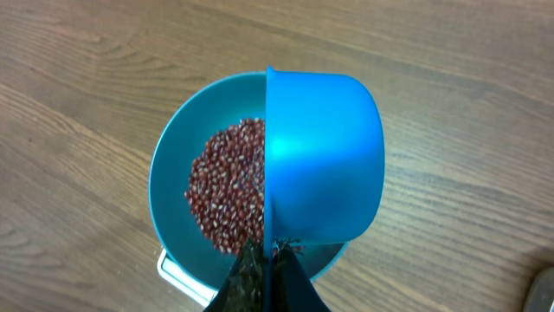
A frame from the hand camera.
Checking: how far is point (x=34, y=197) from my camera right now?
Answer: 36.9 cm
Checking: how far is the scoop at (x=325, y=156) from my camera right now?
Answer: 10.0 cm
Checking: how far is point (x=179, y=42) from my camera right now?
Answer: 36.9 cm
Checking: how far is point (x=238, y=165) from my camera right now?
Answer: 26.2 cm
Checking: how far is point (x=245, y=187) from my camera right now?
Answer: 25.7 cm
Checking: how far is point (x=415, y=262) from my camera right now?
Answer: 26.4 cm
